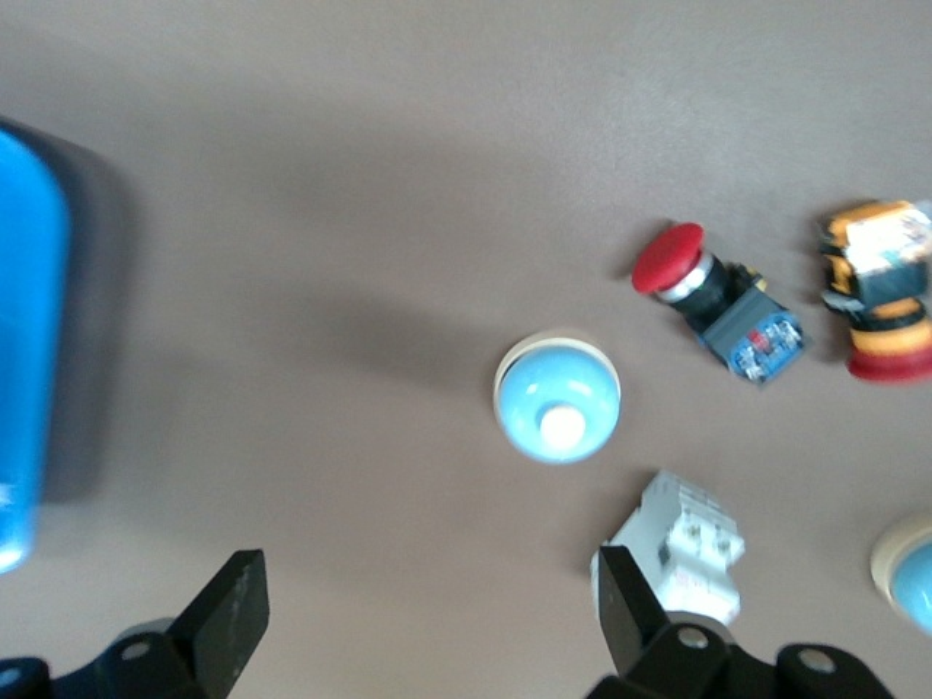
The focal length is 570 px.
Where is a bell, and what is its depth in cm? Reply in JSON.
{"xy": [557, 396], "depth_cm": 25.7}
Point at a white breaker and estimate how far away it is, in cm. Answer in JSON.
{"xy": [679, 559], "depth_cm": 26.4}
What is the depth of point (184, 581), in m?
0.362
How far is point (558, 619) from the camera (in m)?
0.348
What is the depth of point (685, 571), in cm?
26.1
